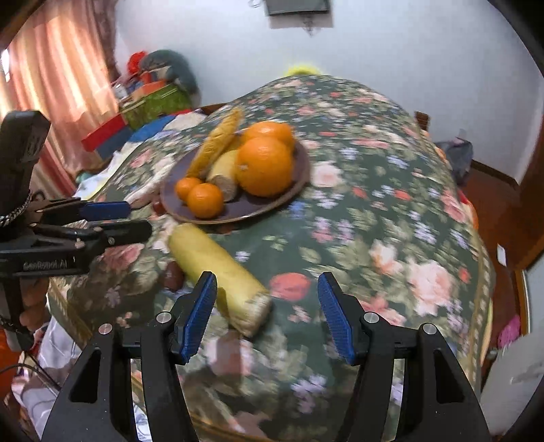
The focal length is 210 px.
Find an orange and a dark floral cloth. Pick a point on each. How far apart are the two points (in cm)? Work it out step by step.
Orange: at (265, 165), depth: about 18.8 cm
Dark floral cloth: at (380, 218), depth: about 19.4 cm
Gap in the image plane: about 12.8 cm
Depth gap = 19.4 - 18.8 = 0.6 cm
Straight-line distance = sqrt(gap in the image plane^2 + depth gap^2) = sqrt(12.8^2 + 0.6^2) = 12.8 cm
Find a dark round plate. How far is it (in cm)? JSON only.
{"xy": [246, 206], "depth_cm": 22.0}
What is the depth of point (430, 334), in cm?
5.5
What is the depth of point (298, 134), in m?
0.316
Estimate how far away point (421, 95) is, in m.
0.921
